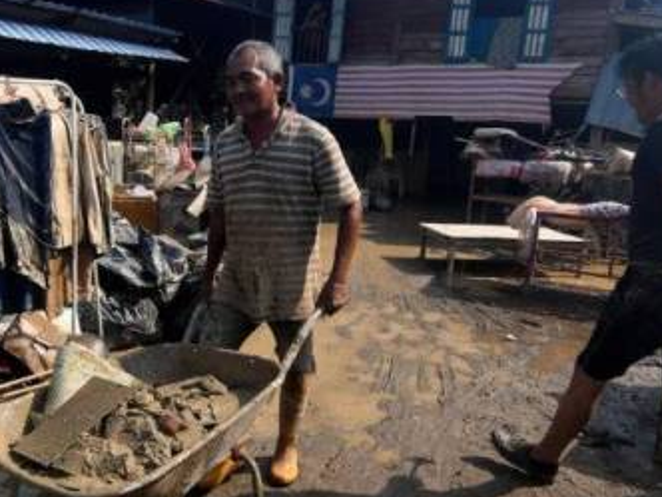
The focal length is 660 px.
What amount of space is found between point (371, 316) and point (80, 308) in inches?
115

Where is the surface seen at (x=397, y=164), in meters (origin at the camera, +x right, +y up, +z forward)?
(1.55, 2.04, 16.50)

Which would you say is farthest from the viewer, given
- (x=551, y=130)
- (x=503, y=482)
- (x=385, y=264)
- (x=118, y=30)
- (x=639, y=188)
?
(x=551, y=130)

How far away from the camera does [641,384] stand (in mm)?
5134

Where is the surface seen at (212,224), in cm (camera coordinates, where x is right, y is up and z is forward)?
(-61, 12, 329)

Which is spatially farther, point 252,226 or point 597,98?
point 597,98

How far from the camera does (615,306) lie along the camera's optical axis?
3.16m

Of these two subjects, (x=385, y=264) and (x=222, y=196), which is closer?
(x=222, y=196)

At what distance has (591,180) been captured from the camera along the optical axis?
428 inches

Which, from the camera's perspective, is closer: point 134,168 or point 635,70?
point 635,70

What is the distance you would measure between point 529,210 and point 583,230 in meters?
1.02

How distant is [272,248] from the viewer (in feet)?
10.0

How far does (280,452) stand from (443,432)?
1205mm

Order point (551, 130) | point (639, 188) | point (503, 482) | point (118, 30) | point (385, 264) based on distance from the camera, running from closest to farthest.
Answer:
point (639, 188) < point (503, 482) < point (385, 264) < point (118, 30) < point (551, 130)

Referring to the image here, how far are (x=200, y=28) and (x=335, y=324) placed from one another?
1264 cm

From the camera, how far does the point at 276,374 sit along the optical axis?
2.76 m

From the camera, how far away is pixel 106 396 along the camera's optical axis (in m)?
2.39

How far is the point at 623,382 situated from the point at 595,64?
34.3 feet

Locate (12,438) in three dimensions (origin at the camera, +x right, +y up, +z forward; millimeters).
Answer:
(-1143, -684, 2230)

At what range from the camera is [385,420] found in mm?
4253

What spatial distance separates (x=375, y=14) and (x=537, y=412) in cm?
1323

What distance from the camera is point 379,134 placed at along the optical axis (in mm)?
16580

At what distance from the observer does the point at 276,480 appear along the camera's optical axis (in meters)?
3.30
